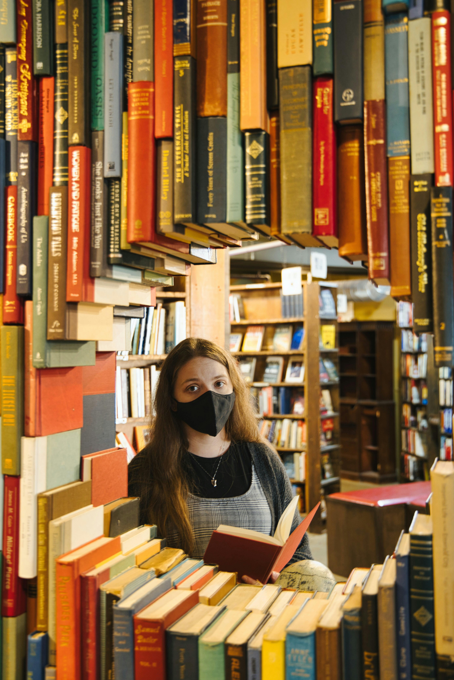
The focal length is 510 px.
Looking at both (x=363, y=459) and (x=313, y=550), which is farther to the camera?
(x=363, y=459)

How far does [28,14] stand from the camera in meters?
1.00

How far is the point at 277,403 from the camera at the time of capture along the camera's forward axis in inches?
224

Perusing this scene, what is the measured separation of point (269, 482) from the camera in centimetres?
176

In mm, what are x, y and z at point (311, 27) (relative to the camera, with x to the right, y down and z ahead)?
(136, -506, 819)

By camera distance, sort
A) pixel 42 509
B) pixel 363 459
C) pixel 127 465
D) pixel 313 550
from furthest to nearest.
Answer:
pixel 363 459, pixel 313 550, pixel 127 465, pixel 42 509

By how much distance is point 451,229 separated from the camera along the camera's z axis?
0.75m

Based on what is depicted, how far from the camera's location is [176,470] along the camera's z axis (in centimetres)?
166

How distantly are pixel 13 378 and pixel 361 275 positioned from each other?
9.29 m

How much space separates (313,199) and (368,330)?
7.70m

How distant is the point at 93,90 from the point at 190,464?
1.17 meters

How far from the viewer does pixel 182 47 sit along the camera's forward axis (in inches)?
34.8

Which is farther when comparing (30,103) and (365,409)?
(365,409)

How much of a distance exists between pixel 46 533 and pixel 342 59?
963 mm

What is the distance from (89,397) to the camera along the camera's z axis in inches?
43.4

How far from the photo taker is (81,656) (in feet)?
2.91

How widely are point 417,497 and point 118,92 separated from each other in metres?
3.60

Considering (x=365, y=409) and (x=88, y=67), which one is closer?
(x=88, y=67)

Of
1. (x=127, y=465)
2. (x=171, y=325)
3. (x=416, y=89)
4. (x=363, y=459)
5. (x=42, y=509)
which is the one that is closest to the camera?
(x=416, y=89)

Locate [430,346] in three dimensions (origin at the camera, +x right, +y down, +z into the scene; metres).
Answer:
(2.55, 0.08, 6.34)

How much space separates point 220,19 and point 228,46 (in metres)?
0.05

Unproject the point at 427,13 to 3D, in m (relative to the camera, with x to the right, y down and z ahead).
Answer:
(0.31, -0.50, 0.78)

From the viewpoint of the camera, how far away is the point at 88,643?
34.7 inches
